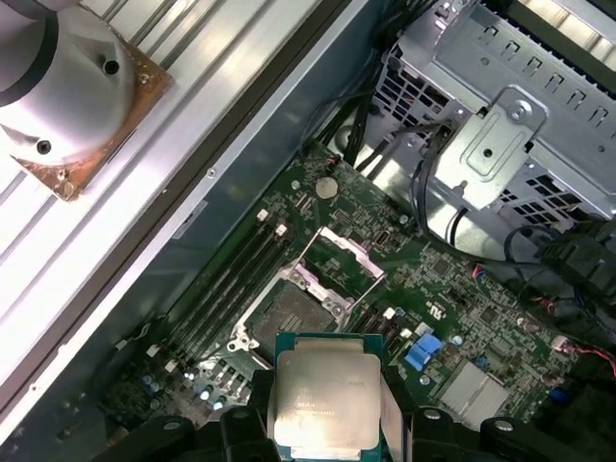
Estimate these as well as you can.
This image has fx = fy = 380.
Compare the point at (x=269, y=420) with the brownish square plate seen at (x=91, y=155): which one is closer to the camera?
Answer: the point at (x=269, y=420)
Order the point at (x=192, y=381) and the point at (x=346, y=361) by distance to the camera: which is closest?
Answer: the point at (x=346, y=361)
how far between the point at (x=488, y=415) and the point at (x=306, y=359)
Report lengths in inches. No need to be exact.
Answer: 10 inches
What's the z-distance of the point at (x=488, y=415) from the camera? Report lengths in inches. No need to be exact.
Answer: 12 inches
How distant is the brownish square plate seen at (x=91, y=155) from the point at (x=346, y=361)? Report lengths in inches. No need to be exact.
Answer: 13 inches
